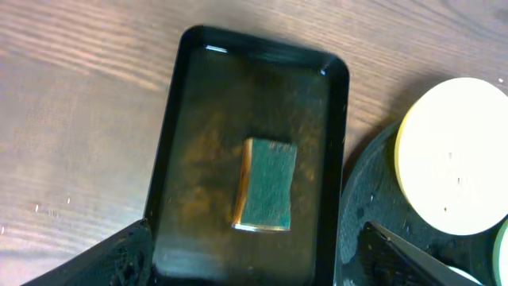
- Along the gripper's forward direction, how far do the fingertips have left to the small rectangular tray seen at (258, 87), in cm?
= 23.4
